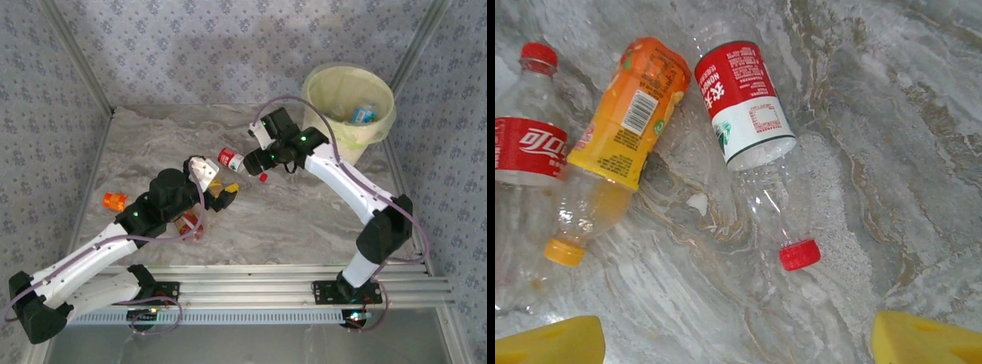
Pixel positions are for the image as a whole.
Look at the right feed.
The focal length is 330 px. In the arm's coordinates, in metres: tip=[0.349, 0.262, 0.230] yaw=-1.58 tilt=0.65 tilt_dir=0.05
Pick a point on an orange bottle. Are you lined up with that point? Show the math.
Orange bottle: pixel (626, 127)
Spot straight below the gripper: (748, 290)
Error right in the image ~ -0.094 m
Error up in the image ~ 0.134 m
Image right, in the arm's axes = (cos(yaw), sin(yaw)) = (cos(-1.58), sin(-1.58)) = (-0.009, -1.000)
Image up, in the arm's axes = (-sin(yaw), cos(yaw)) = (1.000, -0.009)
Move = error right * image right + error up * image up = -0.094 * (-0.009, -1.000) + 0.134 * (1.000, -0.009) = (0.135, 0.093) m
Target = tip + move = (0.349, 0.262) + (0.135, 0.093) = (0.484, 0.355) m
Distance to move = sqrt(0.135**2 + 0.093**2) = 0.164 m
Lined up (within 0.02 m)? 0.164 >= 0.02, so no
